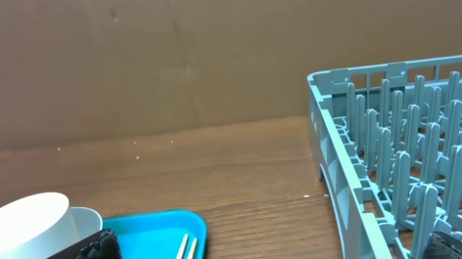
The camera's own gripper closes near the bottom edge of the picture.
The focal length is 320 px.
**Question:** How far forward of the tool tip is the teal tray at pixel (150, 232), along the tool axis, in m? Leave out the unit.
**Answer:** 0.220

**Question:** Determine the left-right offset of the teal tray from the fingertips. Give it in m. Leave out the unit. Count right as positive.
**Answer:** -0.144

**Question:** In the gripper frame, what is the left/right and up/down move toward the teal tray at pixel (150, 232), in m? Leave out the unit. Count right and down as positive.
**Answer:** -0.144, 0.194

